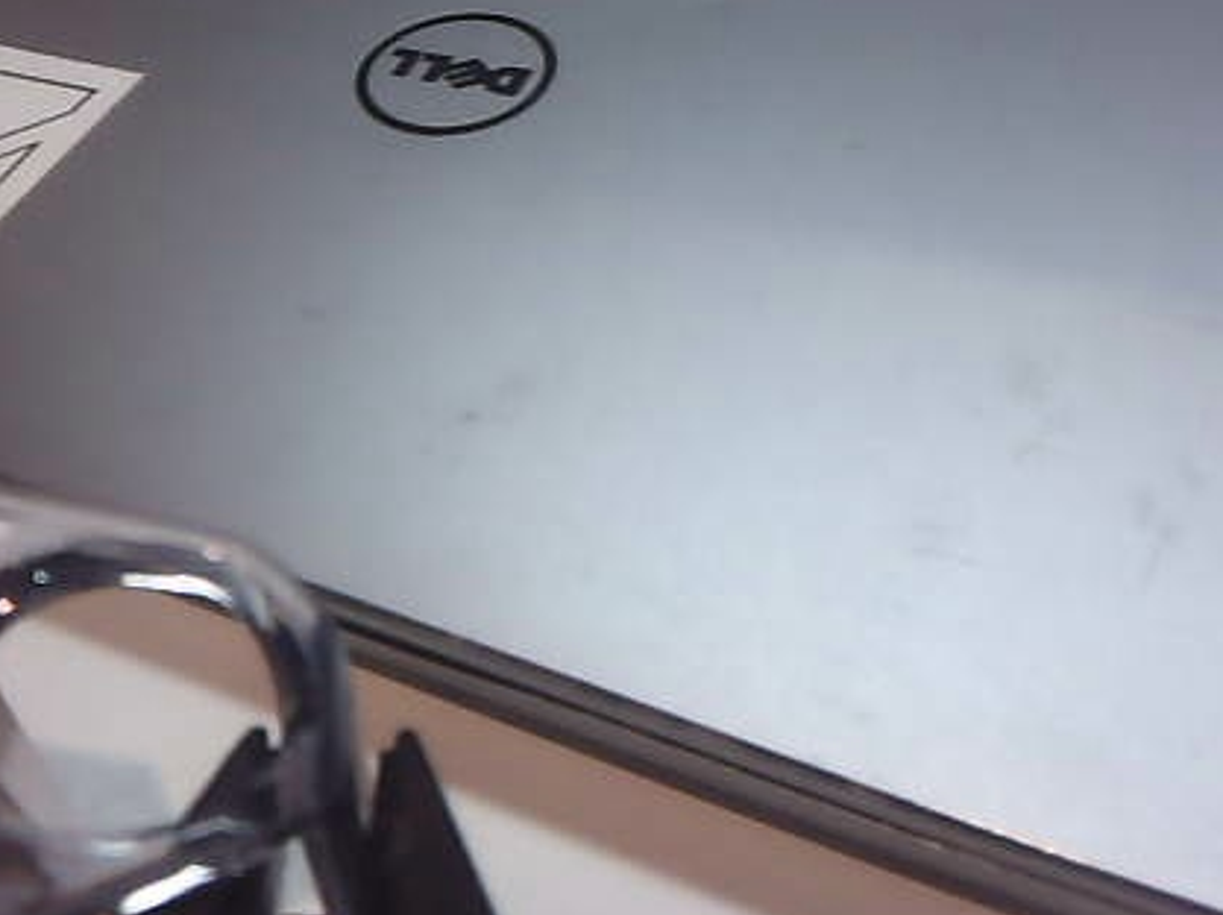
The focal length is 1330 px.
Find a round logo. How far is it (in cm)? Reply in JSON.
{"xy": [458, 74], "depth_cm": 26.4}
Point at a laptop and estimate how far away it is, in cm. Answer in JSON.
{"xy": [758, 280], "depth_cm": 21.2}
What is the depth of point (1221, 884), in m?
0.14
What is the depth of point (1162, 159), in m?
0.22
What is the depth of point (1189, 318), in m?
0.20
